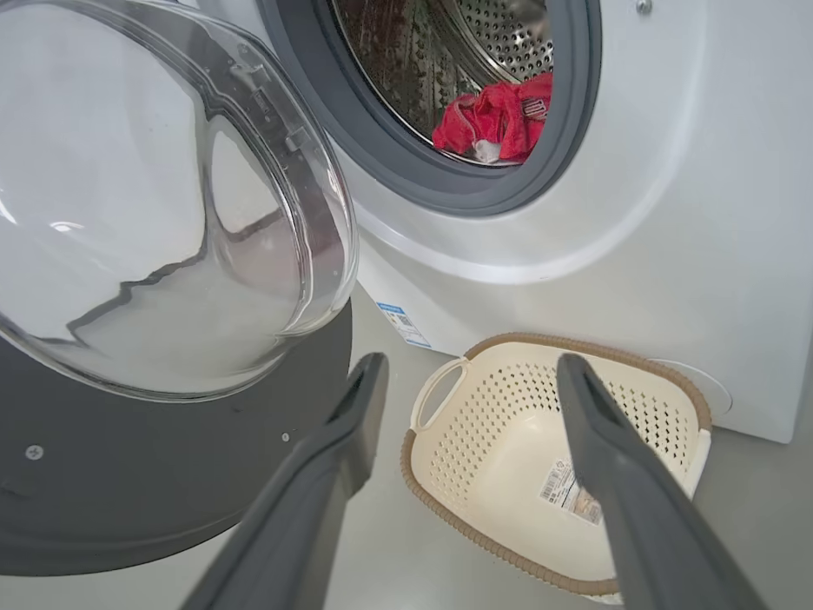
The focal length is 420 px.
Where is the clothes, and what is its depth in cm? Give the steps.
Location: (502, 114)
Opposite edges: (490, 163), (493, 84)
Apparent size = sqrt((493 - 490)**2 + (163 - 84)**2) = 79 px
Real size ~ 9.1 cm
Distance from the camera = focal length * real size / apparent size = 420 * 9.1 / 79 = 48.4 cm
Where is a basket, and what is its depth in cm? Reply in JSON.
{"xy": [459, 522], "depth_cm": 41.4}
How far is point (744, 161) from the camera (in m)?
0.26
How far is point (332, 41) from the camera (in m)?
0.46
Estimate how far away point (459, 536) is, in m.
0.57
